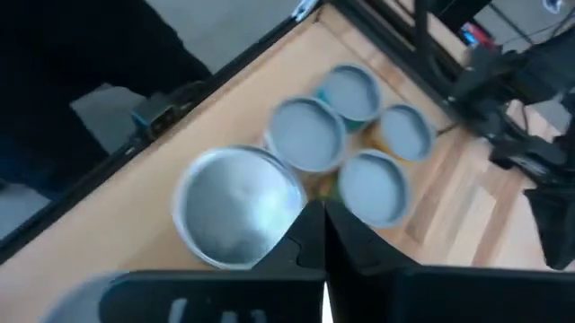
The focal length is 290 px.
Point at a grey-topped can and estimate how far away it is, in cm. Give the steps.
Position in the image: (348, 90)
Endpoints: (330, 70), (375, 118)
Span in the image = sqrt((375 - 330)^2 + (118 - 70)^2) = 66 px
Real span: about 6.4 cm
Depth = focal length * real span / span in the image = 290 * 6.4 / 66 = 28.1 cm
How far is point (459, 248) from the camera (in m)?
0.479
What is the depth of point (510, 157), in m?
0.308
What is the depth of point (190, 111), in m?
0.399
